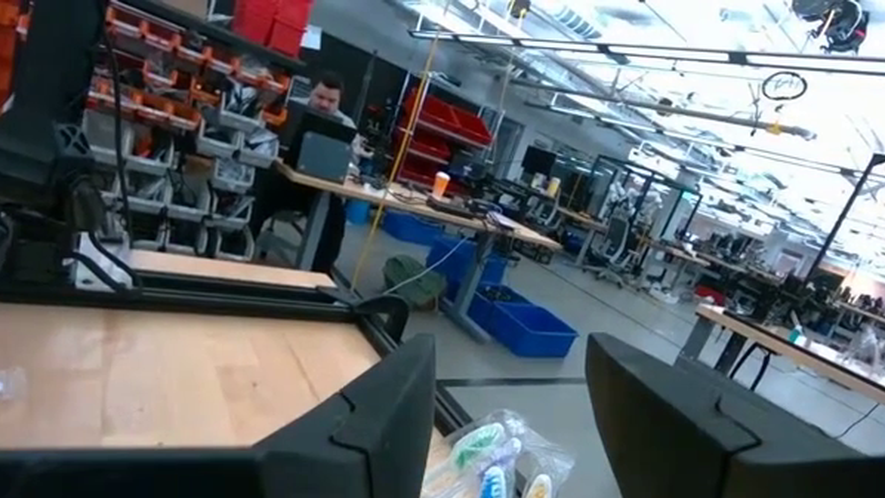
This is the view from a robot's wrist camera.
Query: Does pointing the jaws straight at the blue-bristled toothbrush at (493, 491) require an upward or a downward shift in the gripper camera image?
Options: down | up
Result: down
Query: Along the gripper's pointing direction, how far is the fingertip plane from the blue-bristled toothbrush at (493, 491)?
Options: 7 centimetres | 4 centimetres
Result: 7 centimetres
